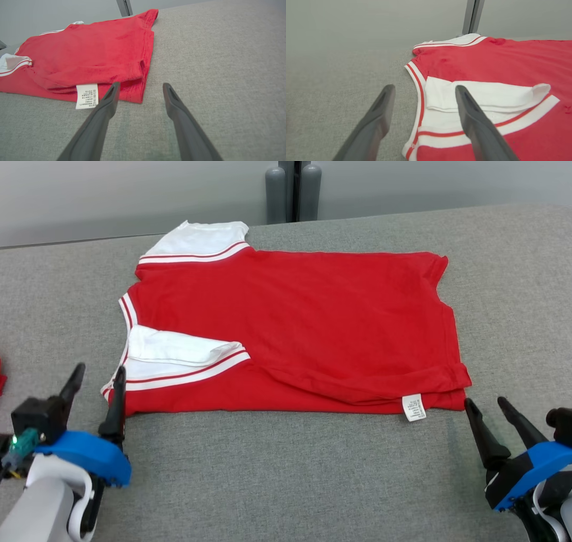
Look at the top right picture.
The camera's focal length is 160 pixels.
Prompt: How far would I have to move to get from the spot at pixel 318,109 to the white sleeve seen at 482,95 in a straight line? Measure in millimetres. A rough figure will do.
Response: Approx. 193 mm.

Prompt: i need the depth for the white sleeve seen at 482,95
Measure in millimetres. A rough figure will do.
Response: Approx. 184 mm.

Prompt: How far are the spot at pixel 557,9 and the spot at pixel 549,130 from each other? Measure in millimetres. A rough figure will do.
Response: Approx. 684 mm.

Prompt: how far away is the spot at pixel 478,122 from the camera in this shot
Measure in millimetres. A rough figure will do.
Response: Approx. 75 mm.

